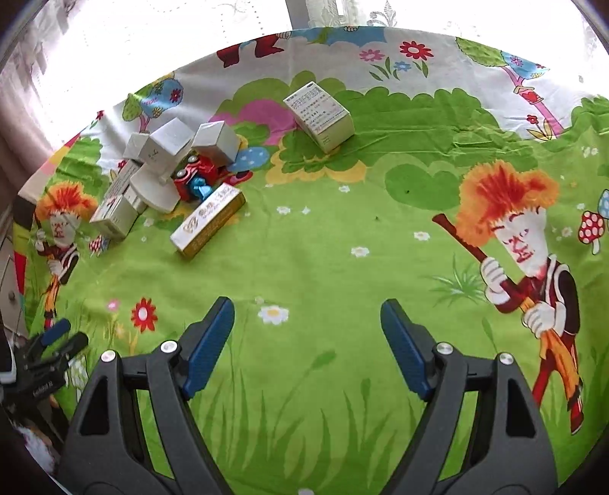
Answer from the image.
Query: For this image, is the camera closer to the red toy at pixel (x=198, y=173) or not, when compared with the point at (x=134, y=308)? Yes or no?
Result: no
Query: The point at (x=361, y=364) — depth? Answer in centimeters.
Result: 12.1 cm, roughly.
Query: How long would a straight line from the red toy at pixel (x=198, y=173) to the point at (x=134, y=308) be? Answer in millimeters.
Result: That's roughly 160 mm.
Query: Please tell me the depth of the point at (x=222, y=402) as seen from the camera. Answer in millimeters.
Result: It's 117 mm away.
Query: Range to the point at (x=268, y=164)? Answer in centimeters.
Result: I'd estimate 25.1 cm.
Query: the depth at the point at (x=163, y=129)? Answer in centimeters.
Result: 22.2 cm, roughly.
